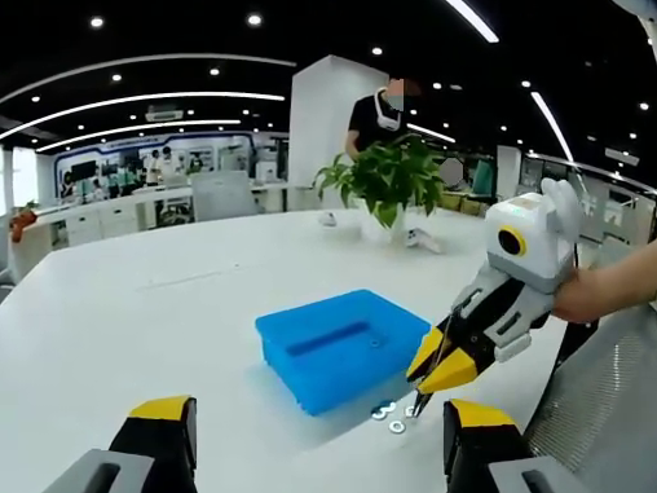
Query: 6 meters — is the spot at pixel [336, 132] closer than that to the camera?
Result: yes
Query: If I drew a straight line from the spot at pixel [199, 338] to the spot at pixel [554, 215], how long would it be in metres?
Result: Measured point to point, the spot at pixel [199, 338] and the spot at pixel [554, 215] are 0.41 meters apart.
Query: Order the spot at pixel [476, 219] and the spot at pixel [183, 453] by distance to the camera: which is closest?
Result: Between the spot at pixel [476, 219] and the spot at pixel [183, 453], the one closer to the camera is the spot at pixel [183, 453].
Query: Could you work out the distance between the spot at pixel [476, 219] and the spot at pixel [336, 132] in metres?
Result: Measured point to point, the spot at pixel [476, 219] and the spot at pixel [336, 132] are 1.96 meters apart.
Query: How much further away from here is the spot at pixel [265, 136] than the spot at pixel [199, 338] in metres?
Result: Measured from the camera, the spot at pixel [265, 136] sits behind the spot at pixel [199, 338] by 4.63 meters.
